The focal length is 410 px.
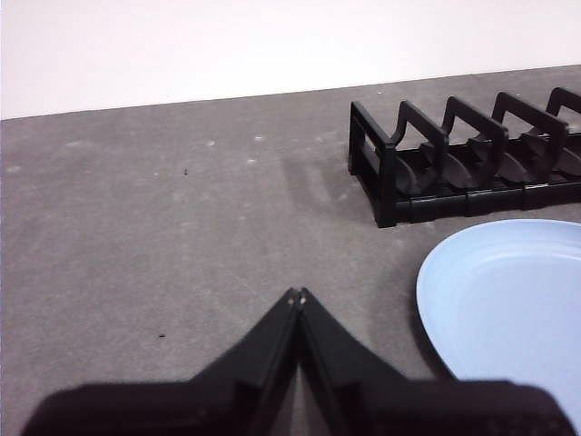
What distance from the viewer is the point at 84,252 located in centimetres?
35.4

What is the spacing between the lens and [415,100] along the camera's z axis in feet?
2.141

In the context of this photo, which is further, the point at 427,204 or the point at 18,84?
the point at 18,84

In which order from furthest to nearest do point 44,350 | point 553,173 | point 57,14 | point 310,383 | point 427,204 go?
point 57,14 → point 553,173 → point 427,204 → point 44,350 → point 310,383

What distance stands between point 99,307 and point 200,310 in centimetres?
7.4

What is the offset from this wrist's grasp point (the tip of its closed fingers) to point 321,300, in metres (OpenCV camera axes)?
(0.018, 0.032, 0.162)

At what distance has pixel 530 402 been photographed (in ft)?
0.175

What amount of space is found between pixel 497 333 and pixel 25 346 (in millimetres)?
306

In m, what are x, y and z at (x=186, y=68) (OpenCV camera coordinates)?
(-0.182, -0.247, 0.680)

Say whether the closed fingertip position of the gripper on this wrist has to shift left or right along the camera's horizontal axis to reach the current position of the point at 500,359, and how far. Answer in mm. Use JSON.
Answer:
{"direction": "right", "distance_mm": 121}

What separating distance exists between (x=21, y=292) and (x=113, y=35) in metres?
0.472

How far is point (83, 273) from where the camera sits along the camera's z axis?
331 millimetres

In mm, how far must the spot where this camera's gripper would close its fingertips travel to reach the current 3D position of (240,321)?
160

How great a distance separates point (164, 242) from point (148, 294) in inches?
2.57

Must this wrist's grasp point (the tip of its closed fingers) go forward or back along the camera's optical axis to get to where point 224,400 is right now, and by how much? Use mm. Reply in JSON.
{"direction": "back", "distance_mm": 79}

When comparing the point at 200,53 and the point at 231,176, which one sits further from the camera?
the point at 200,53

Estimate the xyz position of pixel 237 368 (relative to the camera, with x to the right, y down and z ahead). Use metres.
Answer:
(-0.012, 0.030, 0.083)

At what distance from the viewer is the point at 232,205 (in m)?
0.410

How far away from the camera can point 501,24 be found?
73.5cm

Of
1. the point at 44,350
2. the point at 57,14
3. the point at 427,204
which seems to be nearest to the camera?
the point at 44,350

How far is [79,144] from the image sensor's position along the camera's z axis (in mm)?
560

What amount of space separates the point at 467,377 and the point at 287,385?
0.165 meters

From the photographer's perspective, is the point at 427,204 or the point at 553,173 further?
the point at 553,173

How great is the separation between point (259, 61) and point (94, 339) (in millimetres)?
550

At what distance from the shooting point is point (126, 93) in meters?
0.682

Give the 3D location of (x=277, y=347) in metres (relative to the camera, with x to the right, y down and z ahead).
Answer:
(-0.004, 0.029, 0.092)

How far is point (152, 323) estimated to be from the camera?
283mm
